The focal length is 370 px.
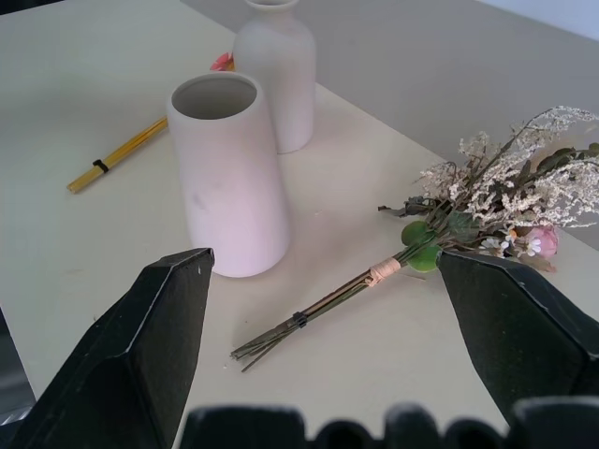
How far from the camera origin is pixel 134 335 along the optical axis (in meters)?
0.06

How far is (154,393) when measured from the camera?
0.211ft

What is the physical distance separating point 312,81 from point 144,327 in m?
0.33

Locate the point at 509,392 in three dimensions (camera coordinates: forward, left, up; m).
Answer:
(0.073, -0.043, -0.034)

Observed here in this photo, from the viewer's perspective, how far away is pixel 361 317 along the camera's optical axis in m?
0.27

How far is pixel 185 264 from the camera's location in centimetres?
8.4

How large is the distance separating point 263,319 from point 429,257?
13.0 cm

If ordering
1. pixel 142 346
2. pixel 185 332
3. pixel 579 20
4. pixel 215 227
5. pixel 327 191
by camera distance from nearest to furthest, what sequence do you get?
pixel 142 346
pixel 185 332
pixel 215 227
pixel 327 191
pixel 579 20

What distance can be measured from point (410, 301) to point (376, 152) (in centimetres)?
17.5

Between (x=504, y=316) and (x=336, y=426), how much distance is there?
0.04 metres

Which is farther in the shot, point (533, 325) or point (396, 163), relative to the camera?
point (396, 163)

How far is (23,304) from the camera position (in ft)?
0.92

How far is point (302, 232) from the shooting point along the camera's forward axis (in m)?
0.32

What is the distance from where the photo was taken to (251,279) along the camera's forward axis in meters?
0.29

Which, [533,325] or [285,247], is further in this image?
[285,247]

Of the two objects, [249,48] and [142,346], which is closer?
[142,346]

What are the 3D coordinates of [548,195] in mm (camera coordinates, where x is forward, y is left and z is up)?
(246, -171, 19)

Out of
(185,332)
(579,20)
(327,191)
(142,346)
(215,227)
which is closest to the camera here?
(142,346)

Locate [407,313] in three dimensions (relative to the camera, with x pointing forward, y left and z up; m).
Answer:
(0.276, -0.084, -0.068)

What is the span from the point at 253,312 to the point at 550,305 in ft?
0.75

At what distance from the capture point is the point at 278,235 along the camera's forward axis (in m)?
0.28

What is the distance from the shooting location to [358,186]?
36.0 centimetres

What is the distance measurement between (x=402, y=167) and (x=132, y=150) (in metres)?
0.28
